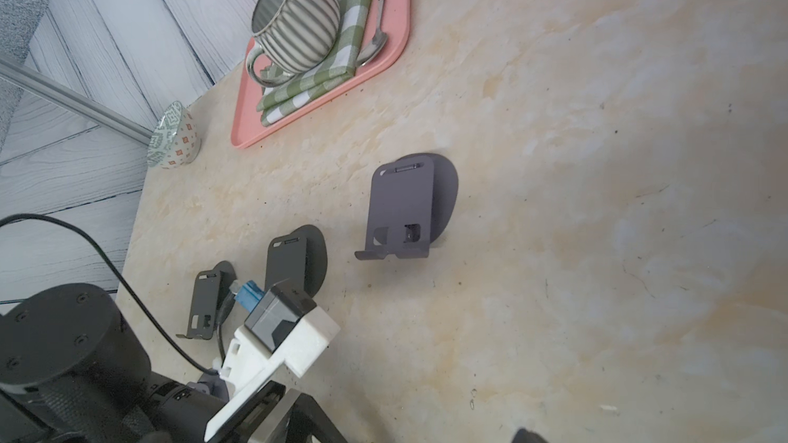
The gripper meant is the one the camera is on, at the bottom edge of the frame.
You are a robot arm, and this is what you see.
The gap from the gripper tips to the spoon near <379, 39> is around 37.0 cm.
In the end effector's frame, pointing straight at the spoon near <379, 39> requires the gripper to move up.
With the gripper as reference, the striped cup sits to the left.
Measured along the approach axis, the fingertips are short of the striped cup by 37.0 cm.
